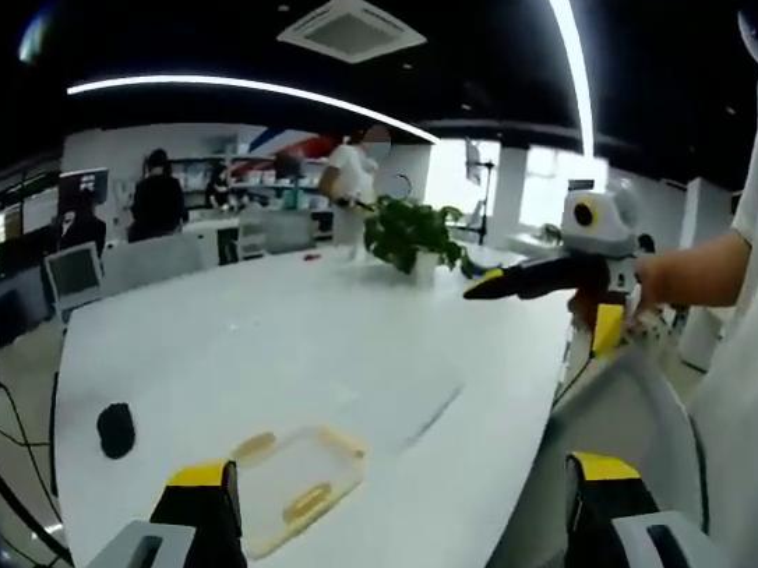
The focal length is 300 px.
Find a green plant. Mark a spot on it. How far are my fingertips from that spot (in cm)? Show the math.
Where the fingertips would meet: at (397, 440), depth ≈ 12.4 cm
Green plant: at (404, 229), depth ≈ 88.6 cm
Forward = object depth − fingertip depth = 88.6 − 12.4 = 76.2 cm
Right of the fingertips ≈ 0.4 cm
Down from the fingertips ≈ -34.9 cm
Straight-line distance = √(forward² + right² + down²) = √(76.2² + 0.4² + (-34.9)²) = 83.8 cm
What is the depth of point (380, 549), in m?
0.218
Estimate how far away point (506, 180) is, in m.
4.838
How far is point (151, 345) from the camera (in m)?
0.454
